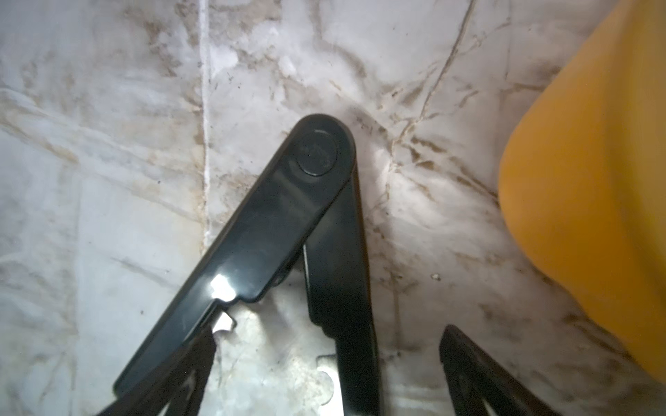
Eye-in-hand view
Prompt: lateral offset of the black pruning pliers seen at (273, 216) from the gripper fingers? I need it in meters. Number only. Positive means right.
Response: -0.023

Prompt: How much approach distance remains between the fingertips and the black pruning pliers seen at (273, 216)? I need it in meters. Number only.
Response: 0.020

